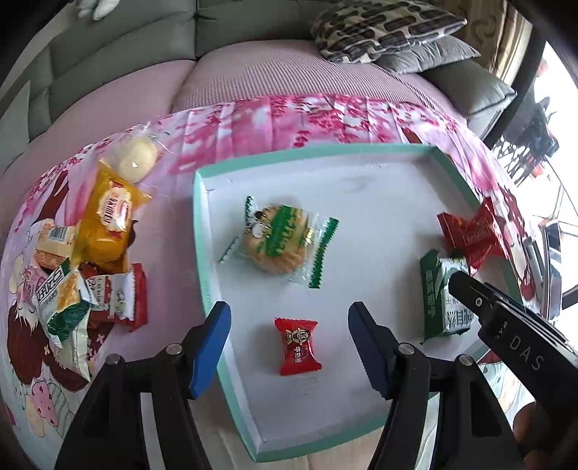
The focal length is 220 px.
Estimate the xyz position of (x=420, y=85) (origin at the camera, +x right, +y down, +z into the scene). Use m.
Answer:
(0.357, -0.439, 0.395)

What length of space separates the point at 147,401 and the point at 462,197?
0.39 m

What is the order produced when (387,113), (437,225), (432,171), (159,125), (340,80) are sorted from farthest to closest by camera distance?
(340,80)
(387,113)
(159,125)
(432,171)
(437,225)

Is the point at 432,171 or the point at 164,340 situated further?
the point at 432,171

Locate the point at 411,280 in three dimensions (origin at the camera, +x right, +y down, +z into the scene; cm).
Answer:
(10.7, 2.7, 17.0)

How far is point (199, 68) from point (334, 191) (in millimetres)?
561

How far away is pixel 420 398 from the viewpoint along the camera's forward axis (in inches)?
1.82

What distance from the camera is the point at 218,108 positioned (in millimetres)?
281

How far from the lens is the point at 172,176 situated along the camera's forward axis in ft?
0.70

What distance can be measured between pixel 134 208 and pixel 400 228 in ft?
0.86

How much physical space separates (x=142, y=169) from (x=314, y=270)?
217 mm

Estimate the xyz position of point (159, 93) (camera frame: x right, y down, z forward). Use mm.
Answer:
(-311, -375, 372)

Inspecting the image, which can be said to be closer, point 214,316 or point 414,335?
point 214,316

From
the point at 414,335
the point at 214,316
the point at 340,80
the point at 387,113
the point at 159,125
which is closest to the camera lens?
the point at 214,316

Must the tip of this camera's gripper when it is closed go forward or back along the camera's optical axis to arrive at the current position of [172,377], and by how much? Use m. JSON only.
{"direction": "back", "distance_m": 0.073}

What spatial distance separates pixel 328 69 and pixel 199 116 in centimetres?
30.2

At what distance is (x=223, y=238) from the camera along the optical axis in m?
0.18

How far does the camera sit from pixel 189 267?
0.561ft

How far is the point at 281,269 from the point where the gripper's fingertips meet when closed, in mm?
37

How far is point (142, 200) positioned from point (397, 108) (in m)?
0.43

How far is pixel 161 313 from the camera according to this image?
0.15 m

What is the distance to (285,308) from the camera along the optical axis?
0.16 meters

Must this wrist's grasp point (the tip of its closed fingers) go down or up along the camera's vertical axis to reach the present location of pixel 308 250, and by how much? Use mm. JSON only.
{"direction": "up", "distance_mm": 34}

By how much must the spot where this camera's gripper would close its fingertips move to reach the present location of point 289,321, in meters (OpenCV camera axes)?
(0.001, 0.015, 0.014)

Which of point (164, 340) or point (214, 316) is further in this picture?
point (164, 340)

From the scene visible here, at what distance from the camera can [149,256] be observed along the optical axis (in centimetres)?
17.3

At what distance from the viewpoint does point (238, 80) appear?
337mm
